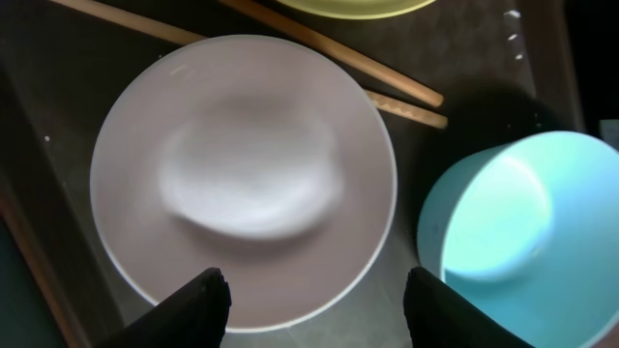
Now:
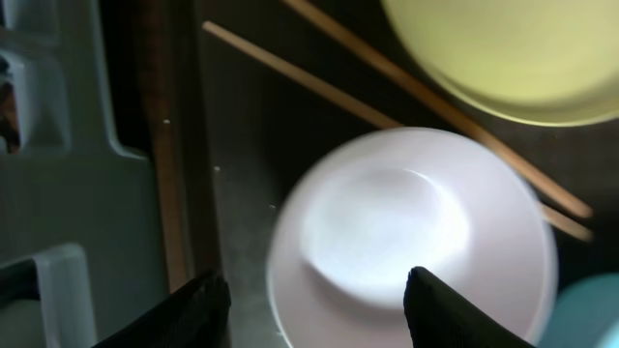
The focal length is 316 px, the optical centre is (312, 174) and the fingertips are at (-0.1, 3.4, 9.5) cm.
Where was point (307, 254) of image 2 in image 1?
[173, 205]
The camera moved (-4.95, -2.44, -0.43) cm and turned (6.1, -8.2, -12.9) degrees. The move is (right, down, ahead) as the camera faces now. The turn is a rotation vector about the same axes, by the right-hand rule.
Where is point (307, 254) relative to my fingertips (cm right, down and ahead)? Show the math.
Same point in image 1: (173, 205)
Lens distortion: small
With the camera's turn undone = (173, 205) rotated by (-6.1, 8.2, 12.9) degrees = (216, 211)
Disparity in x = 216 - 307 = -91 px
Pixels from centre = 216 - 312 = -96 px
Depth = (focal length * move right - pixels from centre * move ahead) / disparity = (316 * (-4.95) - (-96) * (-0.43)) / (-91) = (-1564.2 - 41.28) / (-91) = -1605.48 / (-91) = 17.6 cm
Right of the camera = (x - centre x) * depth / focal length = (307 - 312) * 17.6 / 316 = -0.3 cm
Down from the camera = (y - centre y) * depth / focal length = (254 - 174) * 17.6 / 316 = 4.5 cm
From the fingertips = (right, down, depth) - fingertips = (-0.3, 4.5, 17.6) - (-0.1, 3.4, 9.5) = (-0.2, 1.1, 8.1) cm
Between the fingers? no
